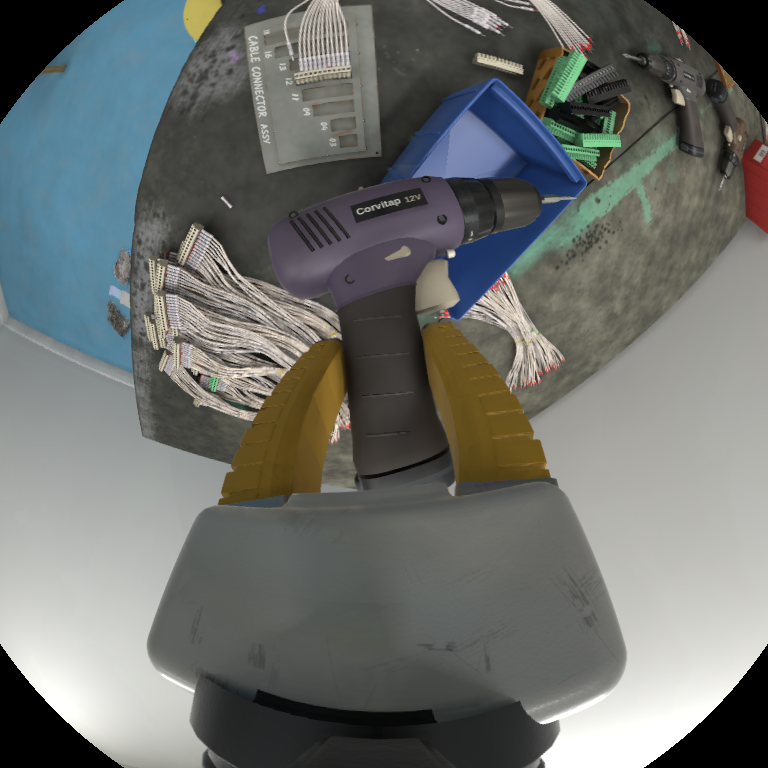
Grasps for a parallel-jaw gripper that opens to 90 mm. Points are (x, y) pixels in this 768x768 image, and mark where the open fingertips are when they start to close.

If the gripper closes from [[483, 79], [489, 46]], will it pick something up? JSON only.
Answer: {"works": true}

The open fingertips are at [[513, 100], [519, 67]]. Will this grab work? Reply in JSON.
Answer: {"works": false, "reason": "blocked"}

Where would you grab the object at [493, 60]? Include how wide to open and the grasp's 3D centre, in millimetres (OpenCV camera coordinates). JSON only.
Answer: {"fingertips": [[491, 77], [498, 51]], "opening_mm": 46, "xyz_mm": [134, -384, 153]}

